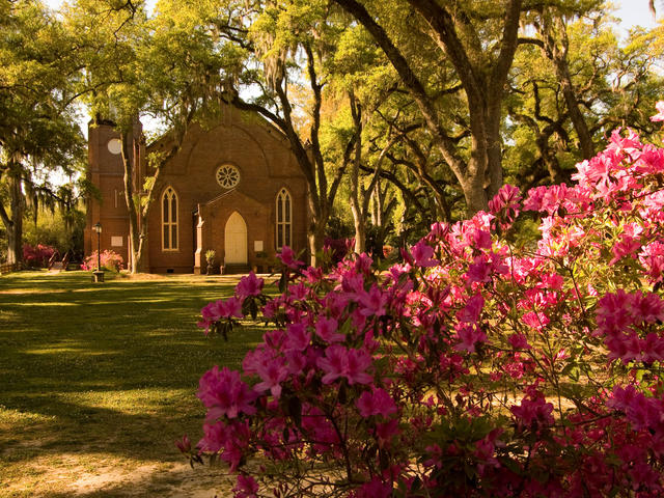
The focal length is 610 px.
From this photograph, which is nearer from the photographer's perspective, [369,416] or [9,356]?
[369,416]

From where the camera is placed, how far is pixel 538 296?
340cm

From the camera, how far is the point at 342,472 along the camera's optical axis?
385cm

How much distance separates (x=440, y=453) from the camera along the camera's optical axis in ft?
6.18

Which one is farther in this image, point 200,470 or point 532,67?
point 532,67

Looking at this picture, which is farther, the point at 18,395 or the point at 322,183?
the point at 322,183

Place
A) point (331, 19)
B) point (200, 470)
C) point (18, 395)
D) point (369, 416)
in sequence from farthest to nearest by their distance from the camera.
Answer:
point (331, 19)
point (18, 395)
point (200, 470)
point (369, 416)

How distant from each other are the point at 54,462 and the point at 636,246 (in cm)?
414

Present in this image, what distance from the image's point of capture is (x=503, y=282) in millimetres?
3066

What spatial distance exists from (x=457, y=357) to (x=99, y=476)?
2.74 m

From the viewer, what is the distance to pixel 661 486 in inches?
90.8

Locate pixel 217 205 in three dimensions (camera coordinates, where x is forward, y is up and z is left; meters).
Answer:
(37.88, 2.68, 7.14)

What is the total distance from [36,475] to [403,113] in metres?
24.2

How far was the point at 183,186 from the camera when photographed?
130 feet

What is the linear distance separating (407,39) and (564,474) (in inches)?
495

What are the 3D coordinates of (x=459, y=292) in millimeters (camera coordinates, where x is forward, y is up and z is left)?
(3367, -238, -704)

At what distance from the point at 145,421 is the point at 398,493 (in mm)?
4209

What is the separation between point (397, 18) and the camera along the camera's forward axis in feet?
41.7

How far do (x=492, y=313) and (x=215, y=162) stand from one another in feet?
125

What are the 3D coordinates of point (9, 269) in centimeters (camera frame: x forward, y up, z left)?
(3762, -125, 1993)

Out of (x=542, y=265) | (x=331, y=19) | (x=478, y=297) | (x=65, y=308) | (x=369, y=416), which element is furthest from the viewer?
(x=331, y=19)

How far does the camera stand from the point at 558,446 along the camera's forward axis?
206 cm

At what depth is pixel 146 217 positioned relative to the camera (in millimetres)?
34219
